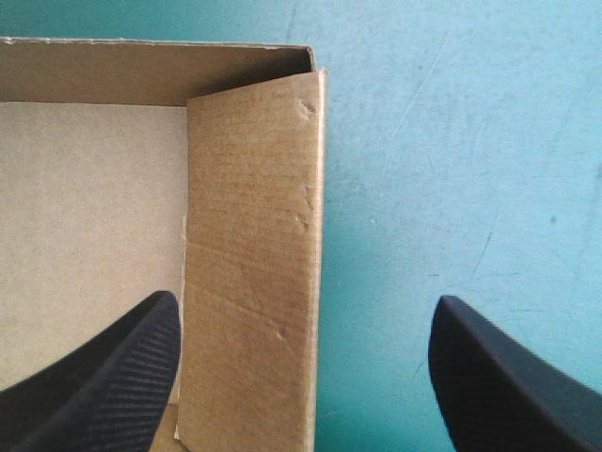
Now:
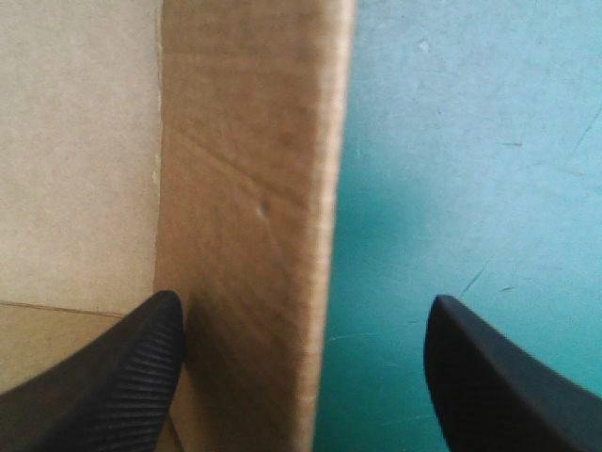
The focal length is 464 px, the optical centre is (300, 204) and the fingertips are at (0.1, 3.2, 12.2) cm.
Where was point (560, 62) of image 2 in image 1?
[454, 225]
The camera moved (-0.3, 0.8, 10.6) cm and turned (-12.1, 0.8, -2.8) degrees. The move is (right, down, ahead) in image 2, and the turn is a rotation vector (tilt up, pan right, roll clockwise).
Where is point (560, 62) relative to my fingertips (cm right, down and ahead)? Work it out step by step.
Match in image 1: (454, 225)
Lens distortion: small
With the camera's turn undone = (454, 225) rotated by (12.1, -0.8, 2.8) degrees = (450, 134)
Shift in x = 450 - 560 = -110 px
Pixels from centre = 450 - 300 = 150 px
Depth = (focal length * move right - pixels from centre * move ahead) / shift = (464 * (-0.3) - 150 * 10.6) / (-110) = (-139.2 - 1590) / (-110) = -1729.2 / (-110) = 15.7 cm
Right of the camera = (x - centre x) * depth / focal length = (560 - 300) * 15.7 / 464 = 8.8 cm
Down from the camera = (y - centre y) * depth / focal length = (62 - 204) * 15.7 / 464 = -4.8 cm
From the fingertips = (right, down, depth) - fingertips = (8.8, -4.8, 15.7) - (0.1, 3.2, 12.2) = (8.7, -8.0, 3.5) cm
If I closed now, would that point be between the fingertips? no
